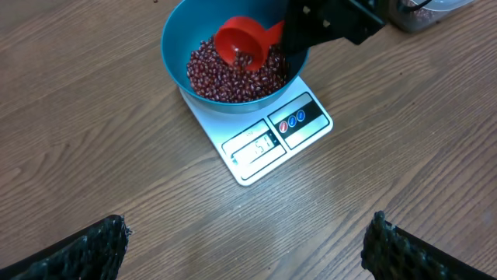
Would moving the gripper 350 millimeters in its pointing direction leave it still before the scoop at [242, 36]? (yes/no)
No.
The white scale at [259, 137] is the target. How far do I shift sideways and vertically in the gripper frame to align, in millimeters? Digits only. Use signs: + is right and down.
(14, 70)
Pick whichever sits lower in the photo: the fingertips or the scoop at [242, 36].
The fingertips.
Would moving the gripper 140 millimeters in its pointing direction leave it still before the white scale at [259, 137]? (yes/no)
Yes.
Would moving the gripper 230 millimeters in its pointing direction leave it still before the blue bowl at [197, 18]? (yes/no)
Yes.
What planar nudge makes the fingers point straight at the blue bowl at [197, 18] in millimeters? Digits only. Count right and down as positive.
(-67, -71)
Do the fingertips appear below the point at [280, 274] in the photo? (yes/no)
No.
